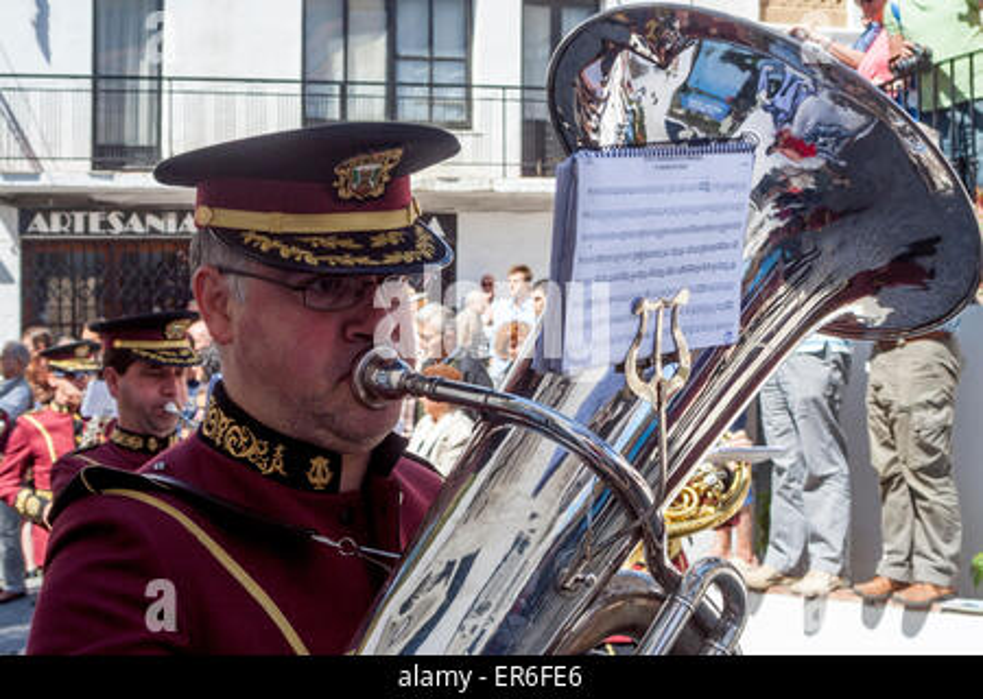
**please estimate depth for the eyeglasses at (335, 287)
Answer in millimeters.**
1621 mm

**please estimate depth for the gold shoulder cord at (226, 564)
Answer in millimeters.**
1579 mm

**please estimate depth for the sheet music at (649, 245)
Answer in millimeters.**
1415 mm

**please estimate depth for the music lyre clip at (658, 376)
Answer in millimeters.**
1464 mm

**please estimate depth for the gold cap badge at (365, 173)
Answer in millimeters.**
1691 mm

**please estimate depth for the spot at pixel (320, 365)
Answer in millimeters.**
1607 mm

